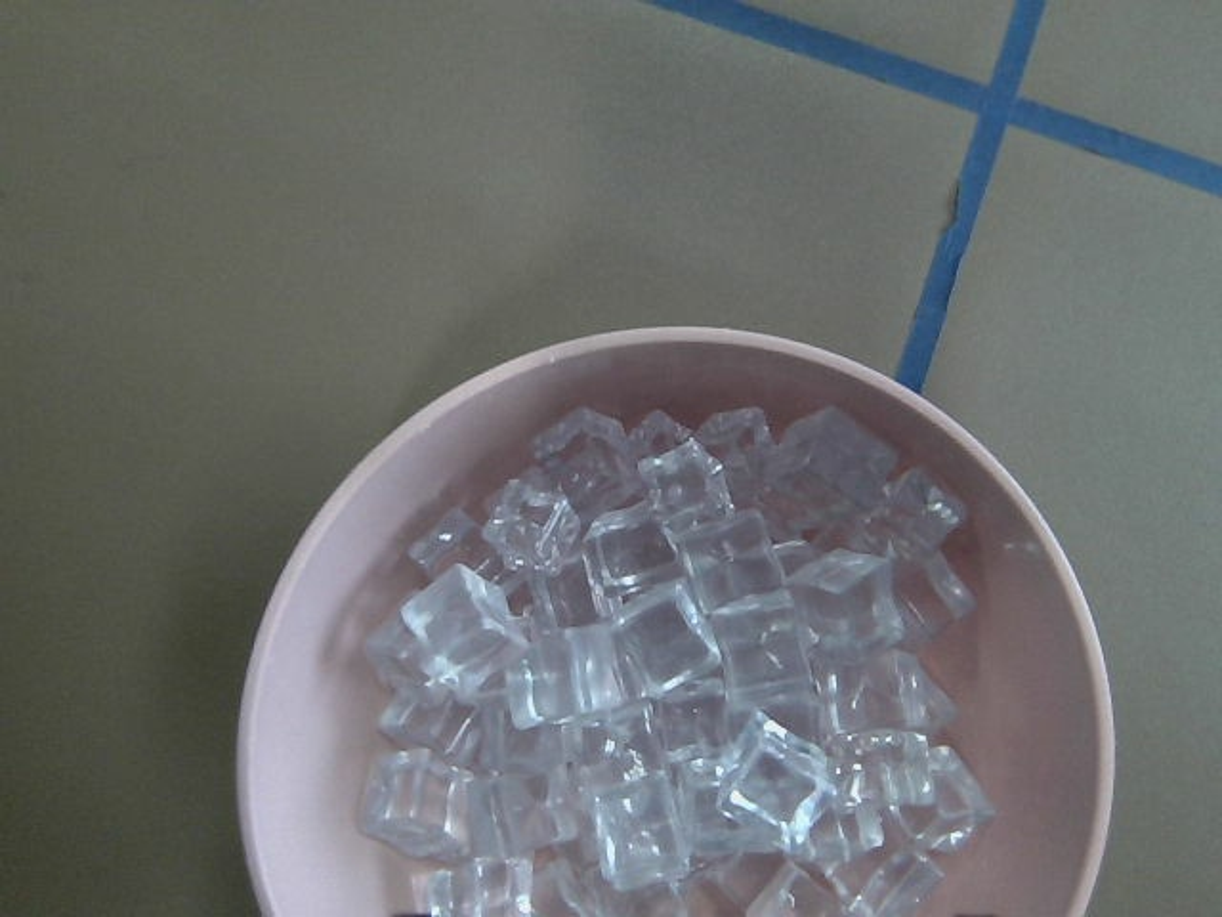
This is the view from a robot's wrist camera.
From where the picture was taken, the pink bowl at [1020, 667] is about 9.1 inches away.
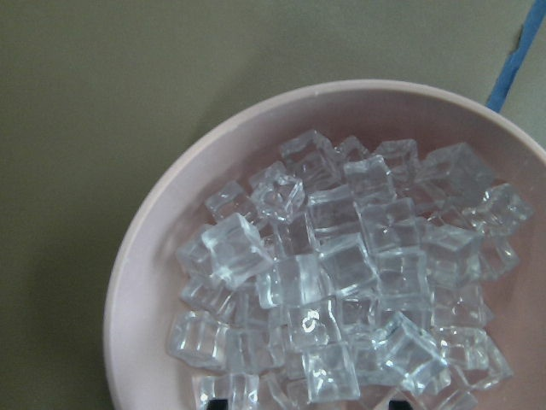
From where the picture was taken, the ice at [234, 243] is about 6.9 inches away.
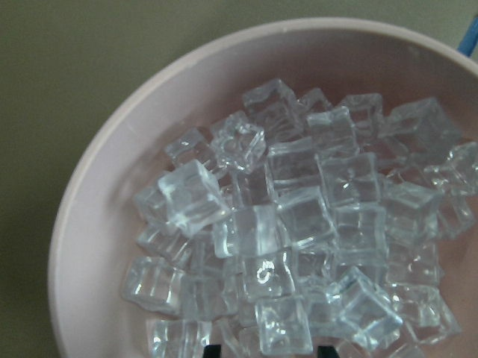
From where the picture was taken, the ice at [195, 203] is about 5.8 inches away.
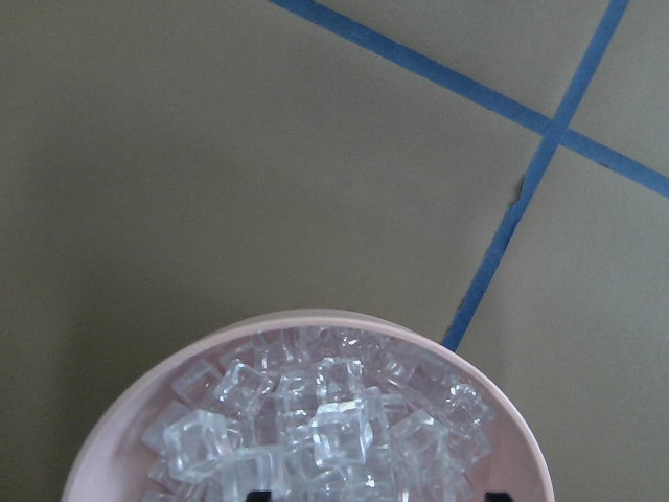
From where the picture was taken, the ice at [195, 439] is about 8.4 inches away.
